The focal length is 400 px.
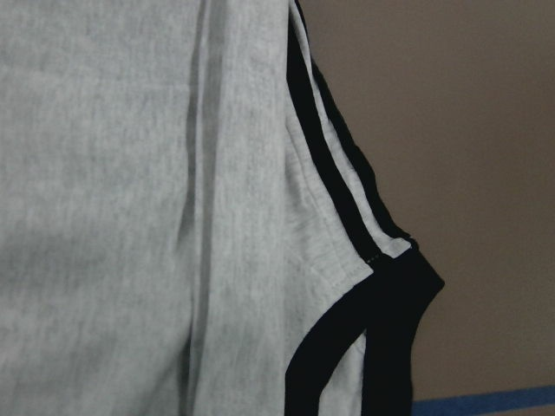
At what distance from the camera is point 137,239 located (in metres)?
0.152

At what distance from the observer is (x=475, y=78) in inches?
10.78

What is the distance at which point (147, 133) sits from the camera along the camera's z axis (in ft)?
0.544

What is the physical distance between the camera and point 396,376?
185mm

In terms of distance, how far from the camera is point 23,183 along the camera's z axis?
5.55 inches

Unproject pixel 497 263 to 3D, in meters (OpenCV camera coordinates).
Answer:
(0.129, 0.033, 0.237)

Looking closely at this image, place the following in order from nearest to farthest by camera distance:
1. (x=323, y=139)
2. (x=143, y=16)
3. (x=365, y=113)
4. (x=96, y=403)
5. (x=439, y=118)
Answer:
(x=96, y=403), (x=143, y=16), (x=323, y=139), (x=365, y=113), (x=439, y=118)

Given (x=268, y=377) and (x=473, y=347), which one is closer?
(x=268, y=377)

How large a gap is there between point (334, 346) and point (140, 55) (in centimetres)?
15.1

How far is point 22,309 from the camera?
13.0 cm

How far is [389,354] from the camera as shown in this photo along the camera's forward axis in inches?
7.36

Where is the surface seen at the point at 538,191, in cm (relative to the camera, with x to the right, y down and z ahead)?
(17.6, -1.0, 27.2)

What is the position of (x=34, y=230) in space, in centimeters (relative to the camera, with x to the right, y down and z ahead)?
(-8.4, 0.8, 13.8)

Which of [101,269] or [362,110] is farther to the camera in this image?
[362,110]

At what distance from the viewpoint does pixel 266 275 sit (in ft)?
0.539

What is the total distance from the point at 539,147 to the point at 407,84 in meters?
0.121

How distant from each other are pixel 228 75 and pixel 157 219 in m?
0.072

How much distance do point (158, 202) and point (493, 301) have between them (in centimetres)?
19.2

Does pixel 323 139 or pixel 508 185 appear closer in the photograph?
pixel 323 139

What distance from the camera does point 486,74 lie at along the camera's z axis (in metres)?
0.280

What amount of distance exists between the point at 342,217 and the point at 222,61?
0.092 metres

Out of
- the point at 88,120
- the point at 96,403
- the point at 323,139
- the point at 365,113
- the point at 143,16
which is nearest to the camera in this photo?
the point at 96,403

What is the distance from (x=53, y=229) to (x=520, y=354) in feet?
0.801
